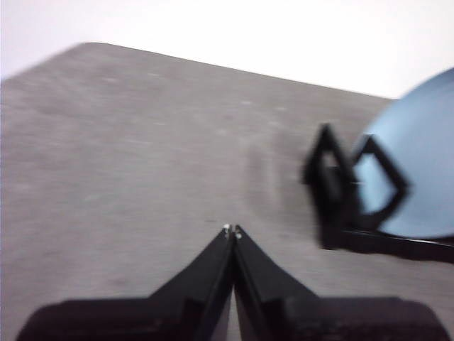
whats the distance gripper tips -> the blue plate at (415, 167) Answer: My estimate: 29.7cm.
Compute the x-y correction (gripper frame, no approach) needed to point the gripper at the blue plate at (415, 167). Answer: Shift 19.9cm right and 4.8cm down.
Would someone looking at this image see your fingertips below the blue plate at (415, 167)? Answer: Yes.
